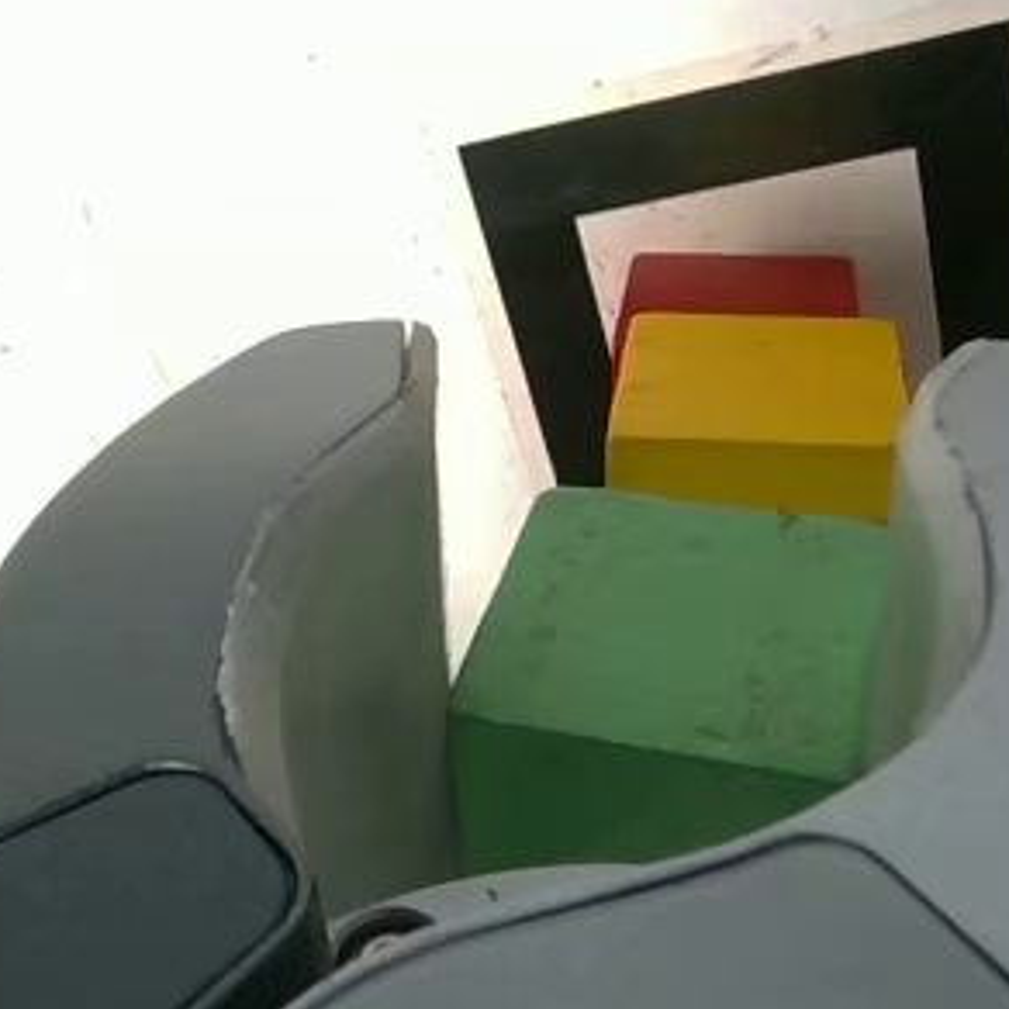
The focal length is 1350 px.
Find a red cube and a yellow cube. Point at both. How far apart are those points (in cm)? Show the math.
Red cube: pixel (672, 285), depth ≈ 24.4 cm
Yellow cube: pixel (786, 440), depth ≈ 17.8 cm
Difference in the image plane ≈ 2.9 cm
Depth difference = 24.4 - 17.8 = 6.6 cm
Total distance = √(difference in the image plane² + depth difference²) = √(2.9² + 6.6²) = 7.2 cm
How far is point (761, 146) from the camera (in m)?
0.240
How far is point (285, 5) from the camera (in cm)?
24.4
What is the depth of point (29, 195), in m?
0.275
